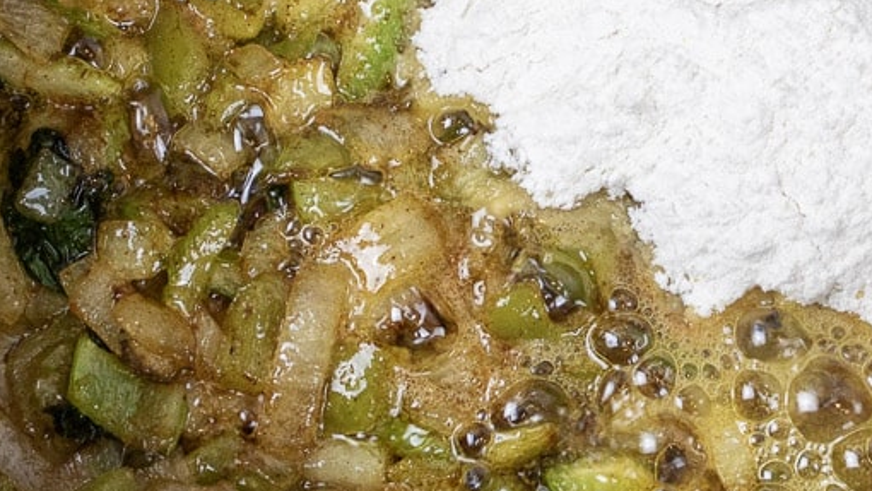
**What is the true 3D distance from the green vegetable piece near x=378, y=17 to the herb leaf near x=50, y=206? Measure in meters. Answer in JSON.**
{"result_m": 0.047}

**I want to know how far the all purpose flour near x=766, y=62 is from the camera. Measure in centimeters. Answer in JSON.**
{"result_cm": 26.9}

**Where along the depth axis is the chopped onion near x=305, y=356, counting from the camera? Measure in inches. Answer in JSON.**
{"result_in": 10.8}

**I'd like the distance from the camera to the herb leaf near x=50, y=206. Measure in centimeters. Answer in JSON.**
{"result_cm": 27.9}

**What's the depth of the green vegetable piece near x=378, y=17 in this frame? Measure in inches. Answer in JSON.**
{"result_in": 11.1}

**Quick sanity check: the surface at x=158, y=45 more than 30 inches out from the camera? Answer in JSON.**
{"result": false}

